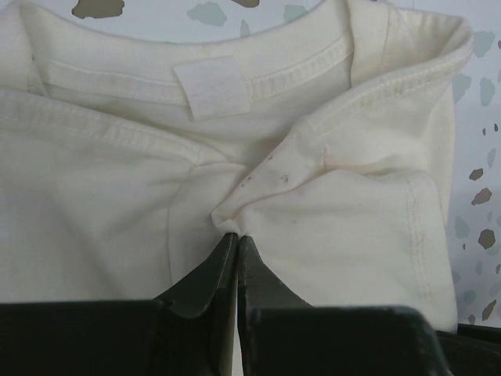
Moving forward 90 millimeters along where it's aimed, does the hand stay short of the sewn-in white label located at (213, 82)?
nope
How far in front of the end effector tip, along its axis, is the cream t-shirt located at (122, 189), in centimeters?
About 0.9 centimeters, forward only.
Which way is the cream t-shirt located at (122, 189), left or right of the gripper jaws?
Easy: left.
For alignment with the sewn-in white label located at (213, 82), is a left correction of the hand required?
yep
